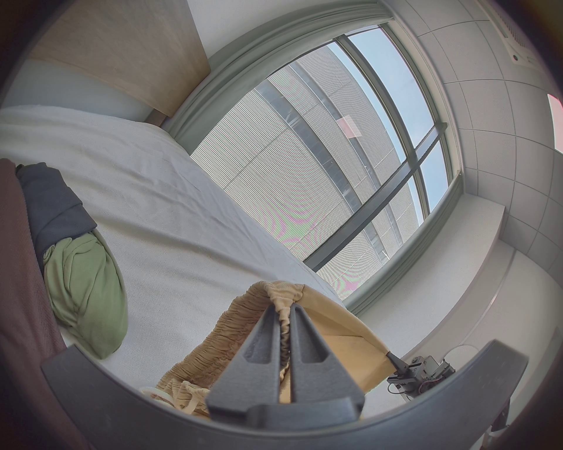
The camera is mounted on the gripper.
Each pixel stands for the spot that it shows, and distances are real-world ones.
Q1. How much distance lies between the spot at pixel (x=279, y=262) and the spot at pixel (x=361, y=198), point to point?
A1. 1.084 m

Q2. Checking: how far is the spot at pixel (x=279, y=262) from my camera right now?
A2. 0.757 m

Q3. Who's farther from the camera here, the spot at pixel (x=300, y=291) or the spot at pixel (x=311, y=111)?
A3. The spot at pixel (x=311, y=111)

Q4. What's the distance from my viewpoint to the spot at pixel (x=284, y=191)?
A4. 1.172 m

